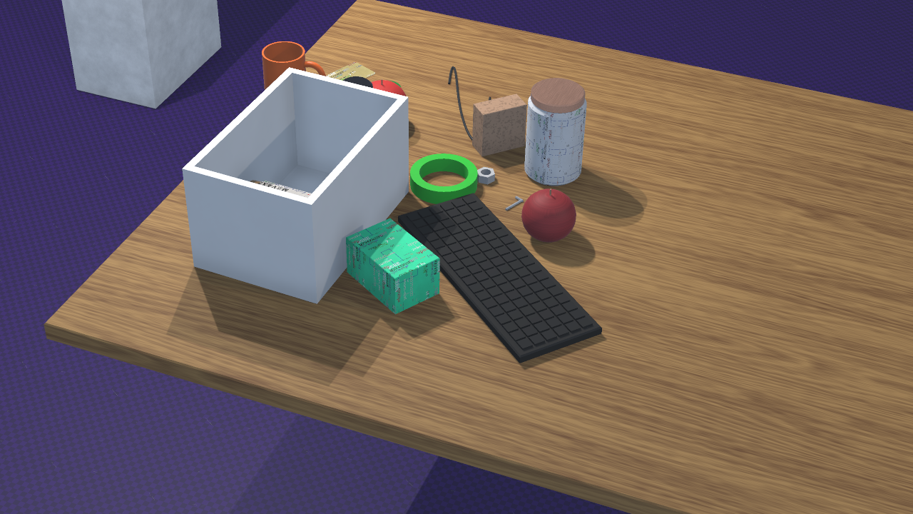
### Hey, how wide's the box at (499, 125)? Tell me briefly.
Best guess: 0.09m.

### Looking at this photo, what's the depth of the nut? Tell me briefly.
Maybe 2.26m.

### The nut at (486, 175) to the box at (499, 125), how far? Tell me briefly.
Just about 0.10m.

